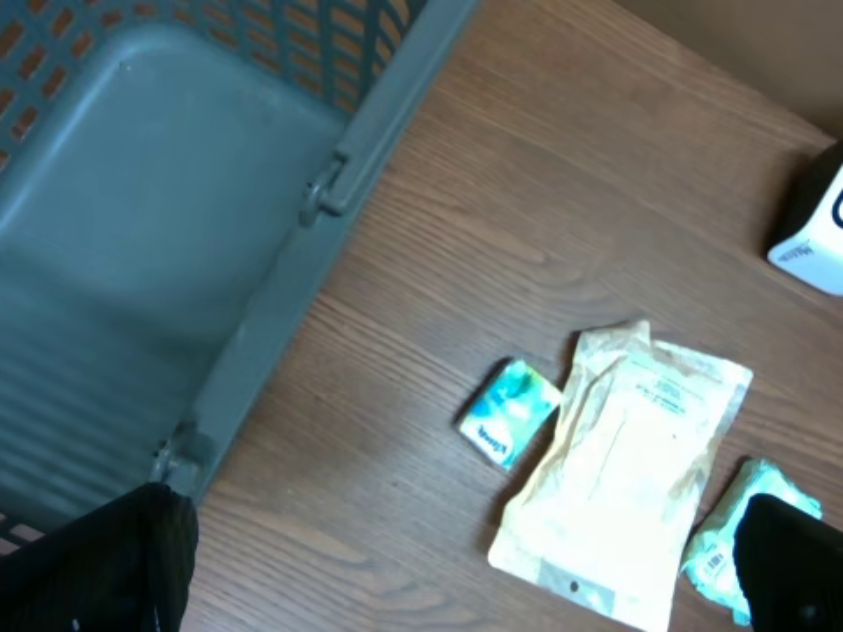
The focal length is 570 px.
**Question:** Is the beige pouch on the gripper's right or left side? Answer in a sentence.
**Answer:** The side of the gripper that the beige pouch is on is the right.

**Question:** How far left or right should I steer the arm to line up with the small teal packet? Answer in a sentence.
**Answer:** To line the gripper up with the small teal packet, it needs to move 4.2 cm to the right.

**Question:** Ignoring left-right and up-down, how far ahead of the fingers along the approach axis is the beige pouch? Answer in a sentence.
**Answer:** The forward offset of the beige pouch from the gripper's fingertips along the approach axis is 25.4 cm.

